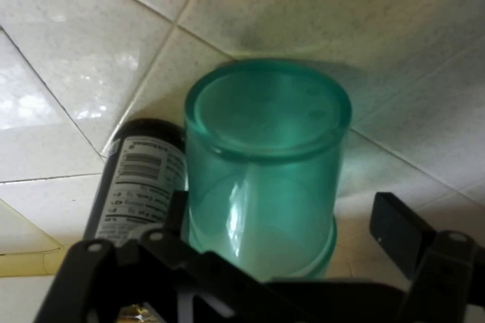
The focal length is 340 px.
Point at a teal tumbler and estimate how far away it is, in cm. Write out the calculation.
Position in the image: (268, 110)
Endpoints: (188, 170), (340, 170)
Apparent size = 340 - 188 = 152 px
Physical size: about 6.7 cm
Distance from the camera = focal length * physical size / apparent size = 340 * 6.7 / 152 = 15.0 cm
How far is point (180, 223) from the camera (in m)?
0.129
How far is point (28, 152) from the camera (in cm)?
21.8
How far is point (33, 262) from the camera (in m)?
0.377
